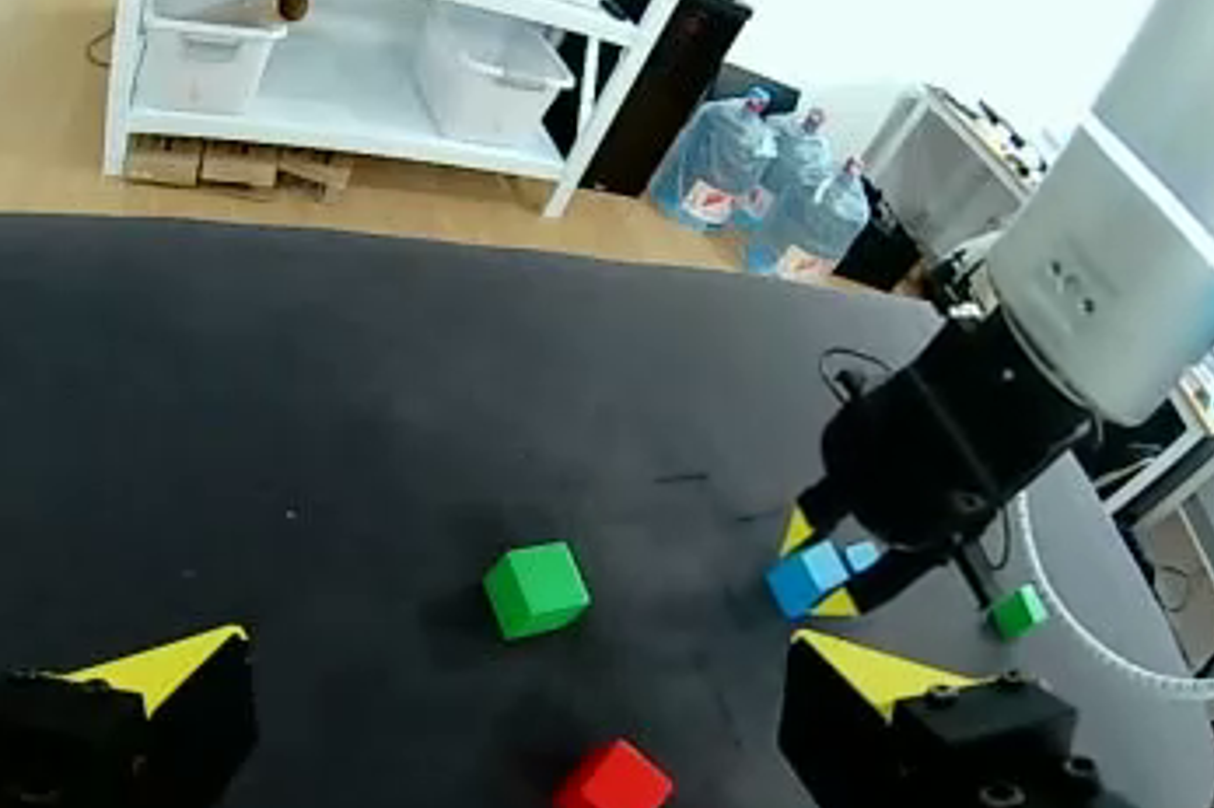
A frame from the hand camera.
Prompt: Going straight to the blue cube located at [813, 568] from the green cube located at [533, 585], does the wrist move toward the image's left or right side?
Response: right

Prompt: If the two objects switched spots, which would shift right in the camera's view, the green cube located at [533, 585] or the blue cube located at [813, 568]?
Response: the green cube

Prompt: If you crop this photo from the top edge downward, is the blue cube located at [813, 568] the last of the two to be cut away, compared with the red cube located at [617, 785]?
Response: no

